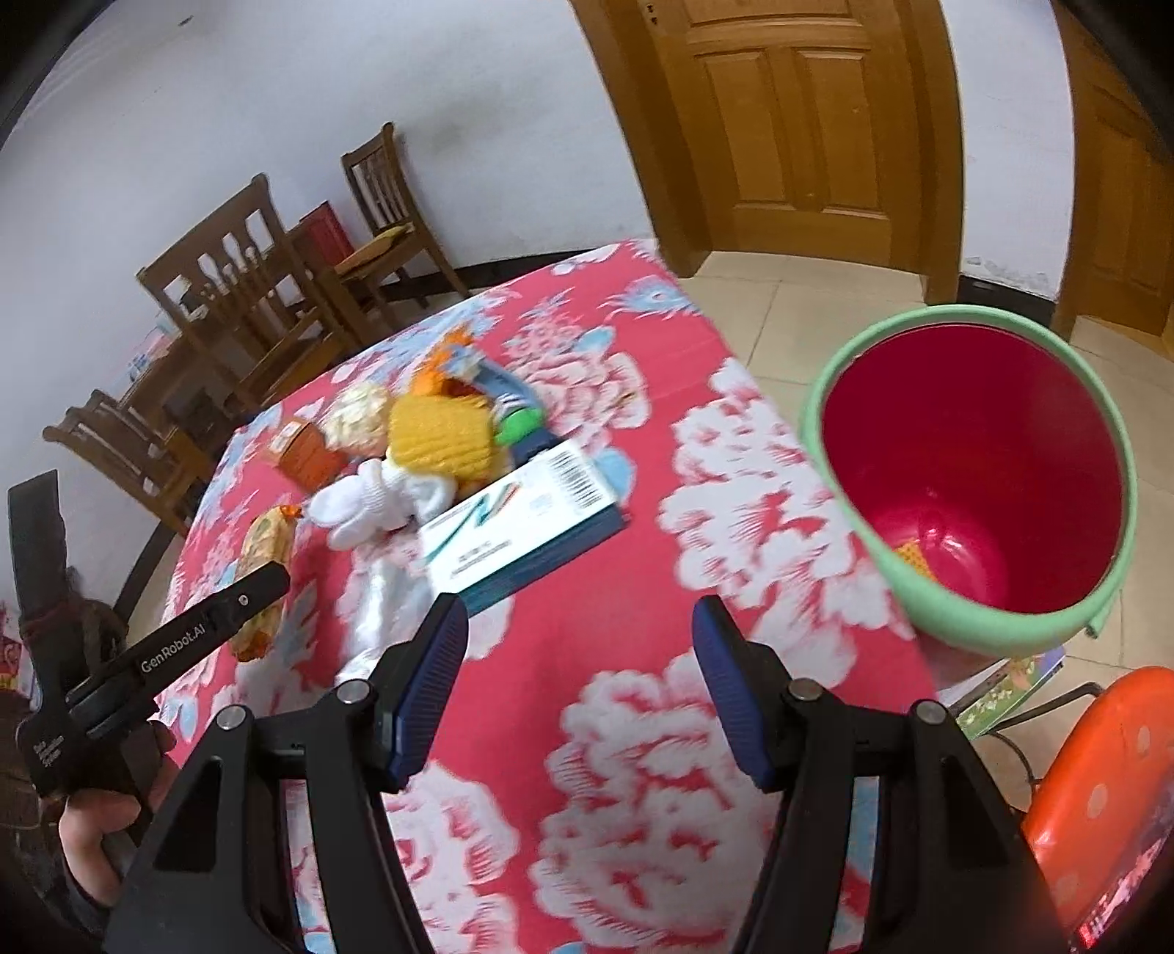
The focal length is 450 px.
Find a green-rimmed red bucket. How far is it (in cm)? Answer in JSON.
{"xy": [910, 588], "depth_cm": 15.4}
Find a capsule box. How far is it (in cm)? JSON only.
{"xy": [525, 524], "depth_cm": 19.5}
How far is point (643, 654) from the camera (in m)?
0.163
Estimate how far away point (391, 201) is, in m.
1.518
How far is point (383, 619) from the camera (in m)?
0.178
